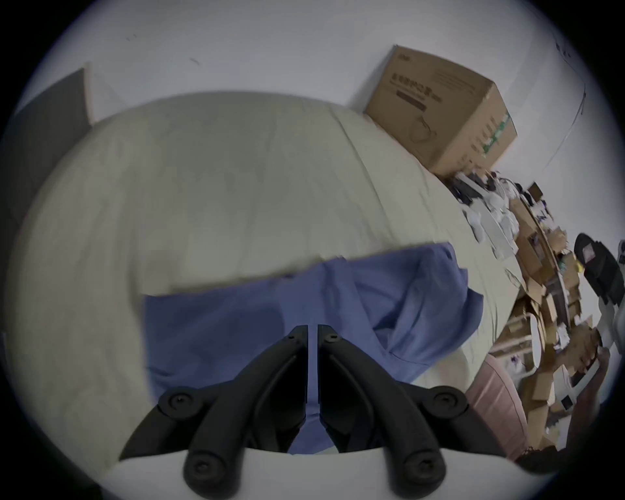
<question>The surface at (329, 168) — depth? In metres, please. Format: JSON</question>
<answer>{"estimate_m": 0.344}</answer>
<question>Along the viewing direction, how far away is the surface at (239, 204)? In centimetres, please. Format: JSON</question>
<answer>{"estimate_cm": 23.2}</answer>
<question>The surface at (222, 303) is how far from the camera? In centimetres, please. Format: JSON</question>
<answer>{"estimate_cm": 15.4}</answer>
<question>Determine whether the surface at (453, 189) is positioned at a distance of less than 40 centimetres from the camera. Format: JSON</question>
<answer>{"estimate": false}</answer>
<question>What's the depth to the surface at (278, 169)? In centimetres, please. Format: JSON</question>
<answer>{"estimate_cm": 29.6}</answer>
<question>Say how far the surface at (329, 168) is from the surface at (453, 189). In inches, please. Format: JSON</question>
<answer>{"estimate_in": 24.9}</answer>
